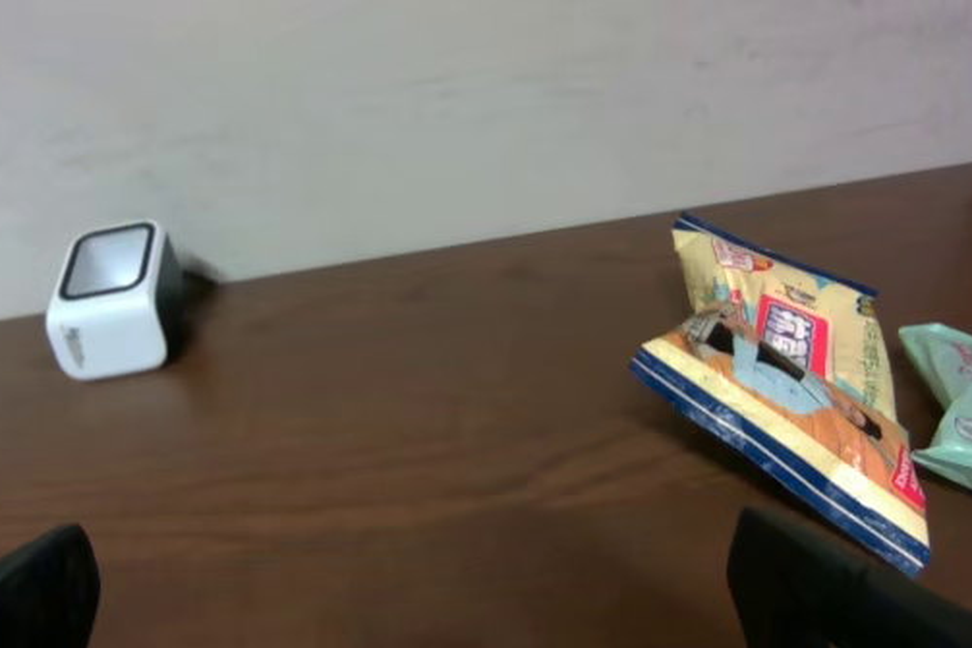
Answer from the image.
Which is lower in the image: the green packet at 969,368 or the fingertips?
the fingertips
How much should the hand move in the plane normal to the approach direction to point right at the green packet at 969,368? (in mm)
right by 274 millimetres, then down by 63 millimetres
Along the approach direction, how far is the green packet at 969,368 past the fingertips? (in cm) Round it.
20 centimetres
